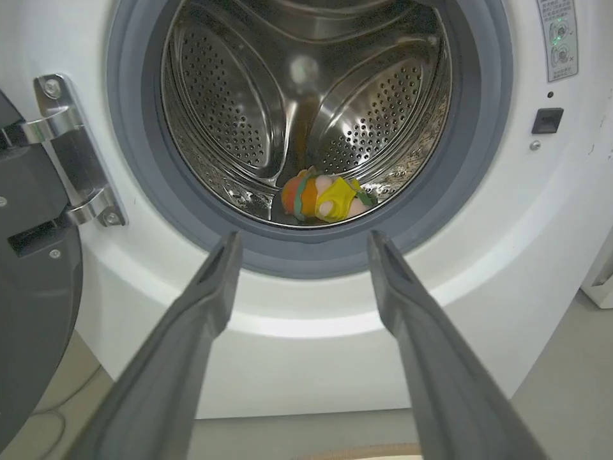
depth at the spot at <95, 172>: 28.4 cm
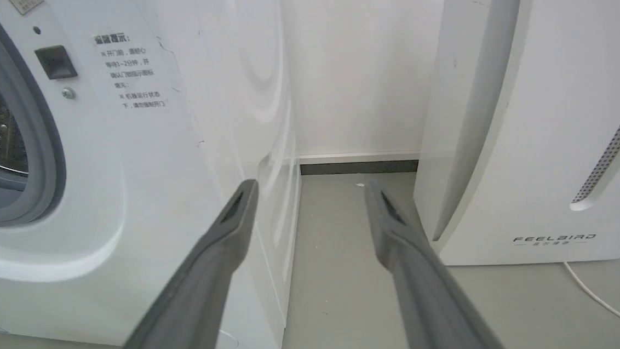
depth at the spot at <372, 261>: 59.0 cm
